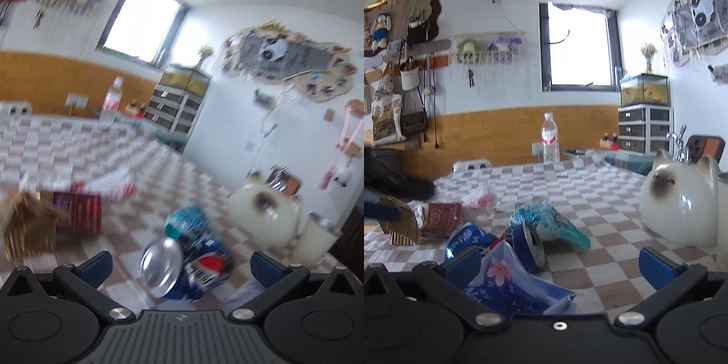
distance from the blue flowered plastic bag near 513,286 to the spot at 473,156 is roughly 162.2 cm
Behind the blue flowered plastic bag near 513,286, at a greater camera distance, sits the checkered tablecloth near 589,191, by 42.6 cm.
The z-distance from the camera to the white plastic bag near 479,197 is 37.7 cm.
